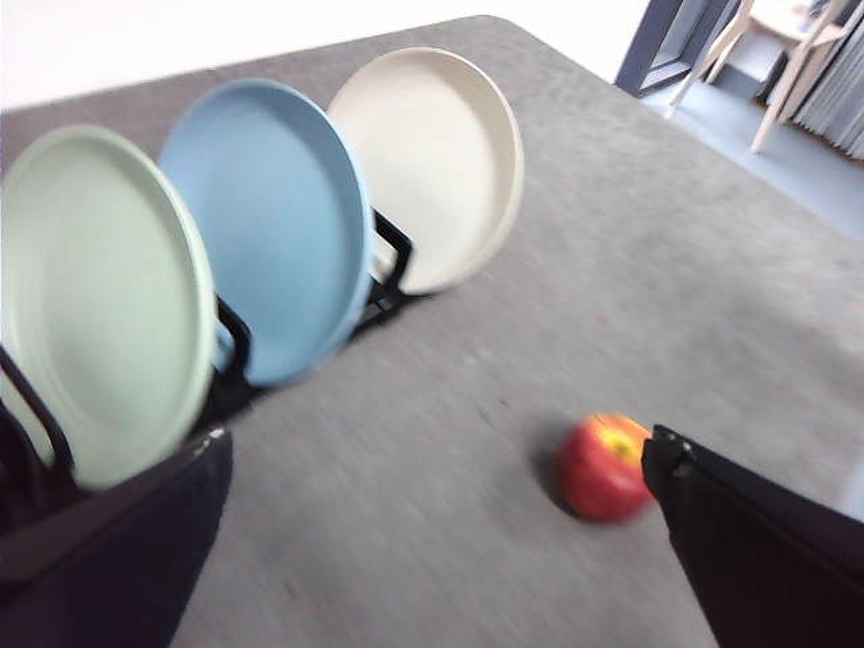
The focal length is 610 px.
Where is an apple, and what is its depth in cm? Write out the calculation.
Location: (604, 465)
Endpoints: (605, 413), (605, 521)
Apparent size = 521 - 413 = 108 px
Actual size ≈ 7.5 cm
Depth = focal length * actual size / apparent size = 610 * 7.5 / 108 = 42.4 cm
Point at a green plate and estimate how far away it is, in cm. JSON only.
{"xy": [100, 304], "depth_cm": 38.6}
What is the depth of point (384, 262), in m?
0.533
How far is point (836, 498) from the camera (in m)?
0.527
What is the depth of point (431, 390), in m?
0.503
